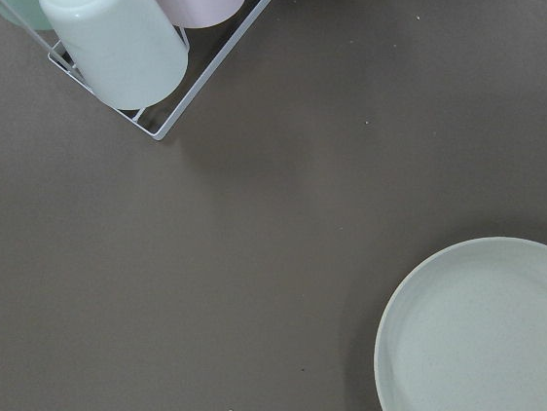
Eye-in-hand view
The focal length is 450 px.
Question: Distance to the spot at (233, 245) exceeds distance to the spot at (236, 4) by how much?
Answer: approximately 59 millimetres

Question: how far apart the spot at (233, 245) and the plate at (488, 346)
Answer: approximately 225 millimetres

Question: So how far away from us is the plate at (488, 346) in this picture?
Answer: approximately 365 millimetres

